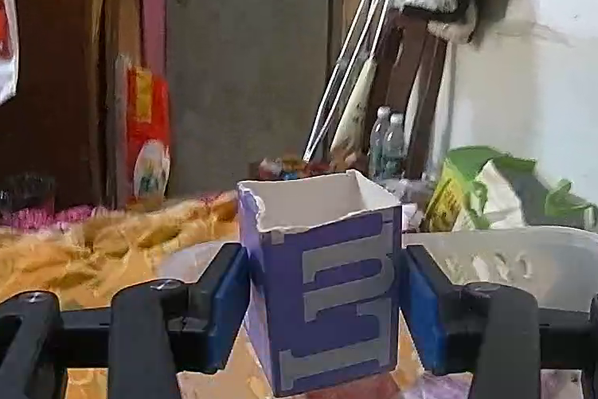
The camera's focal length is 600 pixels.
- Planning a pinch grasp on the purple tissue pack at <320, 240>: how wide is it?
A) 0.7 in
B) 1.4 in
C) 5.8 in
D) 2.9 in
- B) 1.4 in
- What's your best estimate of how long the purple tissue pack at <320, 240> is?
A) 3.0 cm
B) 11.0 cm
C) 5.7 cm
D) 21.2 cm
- C) 5.7 cm
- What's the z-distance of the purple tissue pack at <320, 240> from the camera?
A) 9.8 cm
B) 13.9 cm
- B) 13.9 cm
